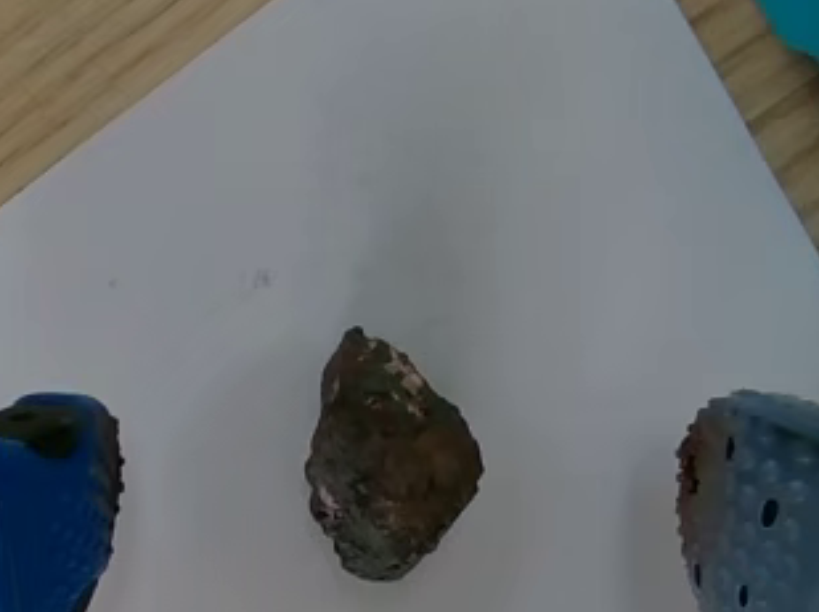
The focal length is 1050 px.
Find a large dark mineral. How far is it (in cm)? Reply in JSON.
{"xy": [396, 457], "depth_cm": 11.1}
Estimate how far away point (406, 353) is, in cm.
12.8
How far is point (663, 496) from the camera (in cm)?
13.6
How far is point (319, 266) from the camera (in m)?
0.125
